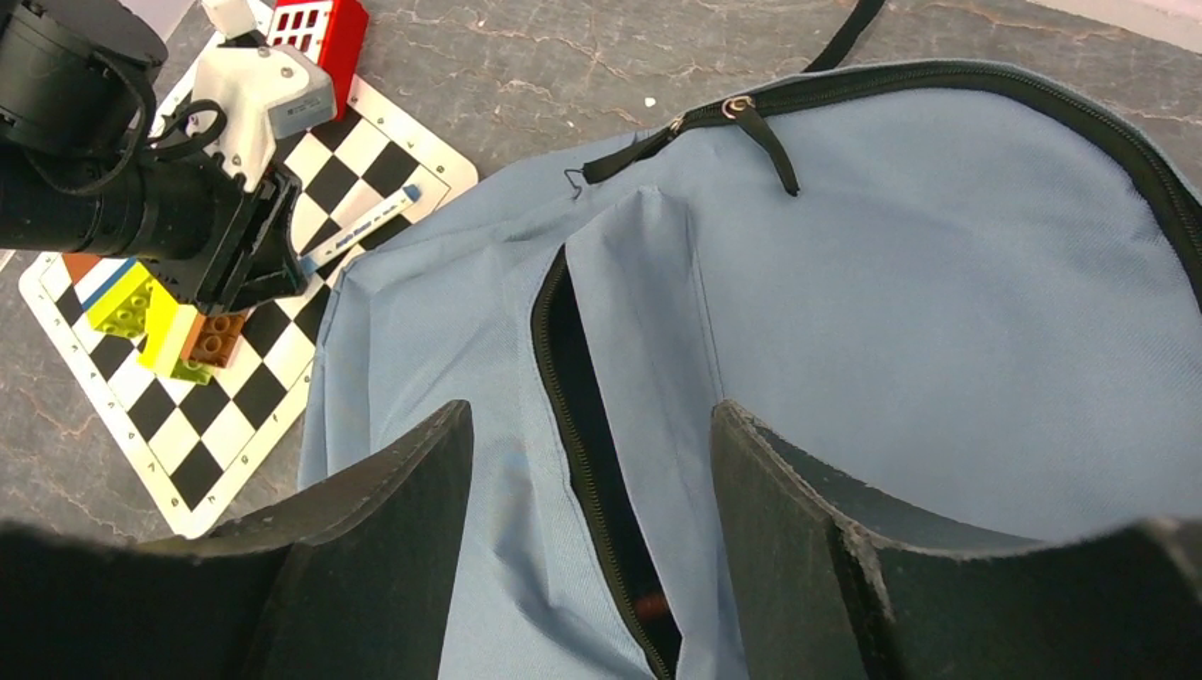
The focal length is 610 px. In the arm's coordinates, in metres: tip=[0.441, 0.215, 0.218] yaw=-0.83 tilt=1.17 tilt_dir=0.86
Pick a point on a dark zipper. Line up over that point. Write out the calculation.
Dark zipper: pixel (577, 454)
Going straight down, the gripper lands at: (657, 445)
Offset right in the image ≈ -0.030 m
Offset up in the image ≈ -0.003 m
Image right, in the arm's axes = (cos(yaw), sin(yaw)) = (cos(-0.83), sin(-0.83)) = (0.675, -0.738)
Image up, in the arm's axes = (-sin(yaw), cos(yaw)) = (0.738, 0.675)
Move = offset right × image right + offset up × image up = -0.030 × (0.675, -0.738) + (-0.003) × (0.738, 0.675) = (-0.022, 0.020) m
Goal = tip + move = (0.441, 0.215) + (-0.022, 0.020) = (0.419, 0.235) m
Distance to move = √((-0.022)² + 0.020²) = 0.030 m
Lined up already (within 0.02 m)? 0.030 ≥ 0.02, so no
